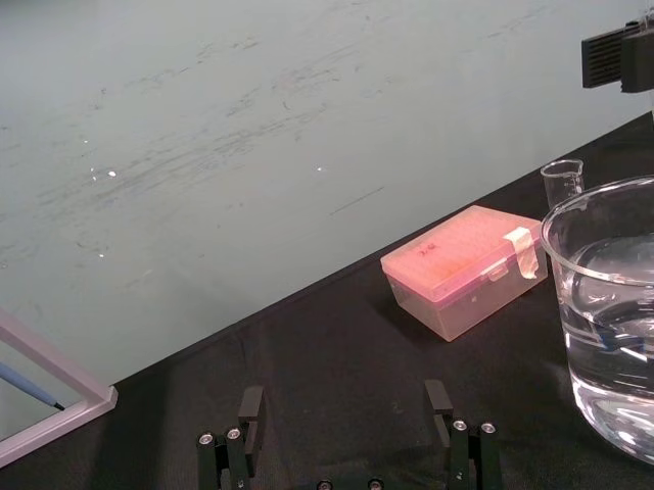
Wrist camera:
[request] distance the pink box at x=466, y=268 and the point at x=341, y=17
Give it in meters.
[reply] roughly 0.486 meters
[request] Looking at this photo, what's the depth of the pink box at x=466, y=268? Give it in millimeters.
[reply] About 286 millimeters.
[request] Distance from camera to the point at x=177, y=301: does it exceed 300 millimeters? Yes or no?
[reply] Yes
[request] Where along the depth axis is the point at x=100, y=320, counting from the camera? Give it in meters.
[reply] It's about 0.654 meters away.
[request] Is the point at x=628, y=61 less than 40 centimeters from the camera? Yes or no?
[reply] Yes
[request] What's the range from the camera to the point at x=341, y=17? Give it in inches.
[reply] I'd say 23.8 inches.
